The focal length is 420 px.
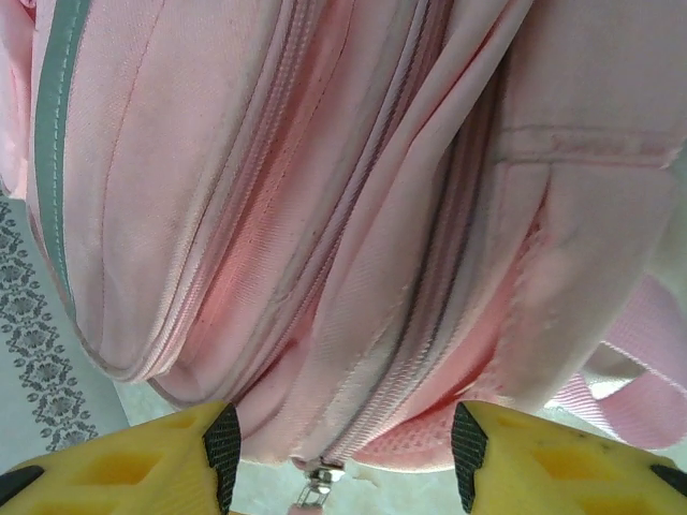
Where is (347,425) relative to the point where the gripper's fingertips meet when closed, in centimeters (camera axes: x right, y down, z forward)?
(0.0, 1.0, 2.3)

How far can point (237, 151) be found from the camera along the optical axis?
111mm

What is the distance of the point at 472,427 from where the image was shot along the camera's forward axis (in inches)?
3.14

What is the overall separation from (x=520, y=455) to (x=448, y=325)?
4.5 centimetres

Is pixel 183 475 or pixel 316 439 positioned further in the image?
pixel 316 439

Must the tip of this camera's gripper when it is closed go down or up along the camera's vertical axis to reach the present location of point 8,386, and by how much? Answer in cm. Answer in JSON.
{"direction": "down", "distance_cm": 15.9}

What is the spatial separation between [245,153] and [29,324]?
77.9cm

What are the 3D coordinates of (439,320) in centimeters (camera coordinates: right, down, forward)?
(2.5, 1.5, 10.8)

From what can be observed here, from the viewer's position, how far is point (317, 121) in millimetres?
109

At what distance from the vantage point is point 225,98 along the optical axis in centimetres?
10.6

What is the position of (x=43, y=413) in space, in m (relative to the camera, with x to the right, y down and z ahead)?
(-0.478, 0.241, 0.664)

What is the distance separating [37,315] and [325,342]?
2.594ft

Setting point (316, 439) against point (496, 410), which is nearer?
point (496, 410)

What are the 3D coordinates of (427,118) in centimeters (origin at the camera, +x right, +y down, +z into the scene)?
(1.9, -3.2, 9.4)

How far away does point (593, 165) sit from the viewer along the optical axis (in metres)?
0.094

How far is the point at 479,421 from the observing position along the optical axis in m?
0.078

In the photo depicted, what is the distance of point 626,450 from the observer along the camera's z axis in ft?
0.221

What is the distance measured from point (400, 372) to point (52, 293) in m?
0.814

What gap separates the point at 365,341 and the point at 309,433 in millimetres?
35

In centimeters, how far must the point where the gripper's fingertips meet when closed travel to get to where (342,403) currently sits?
2.1

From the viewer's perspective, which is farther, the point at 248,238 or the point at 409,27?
the point at 248,238

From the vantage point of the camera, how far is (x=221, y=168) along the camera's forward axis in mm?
114

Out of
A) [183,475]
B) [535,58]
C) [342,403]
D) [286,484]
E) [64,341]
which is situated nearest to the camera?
[183,475]

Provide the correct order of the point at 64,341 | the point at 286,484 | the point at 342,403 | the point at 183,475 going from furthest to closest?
the point at 64,341, the point at 286,484, the point at 342,403, the point at 183,475

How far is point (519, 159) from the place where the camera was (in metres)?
0.097

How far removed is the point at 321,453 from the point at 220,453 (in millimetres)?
45

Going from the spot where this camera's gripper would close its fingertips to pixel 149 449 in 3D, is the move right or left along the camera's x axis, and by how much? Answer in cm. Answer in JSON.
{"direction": "left", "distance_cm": 3.3}
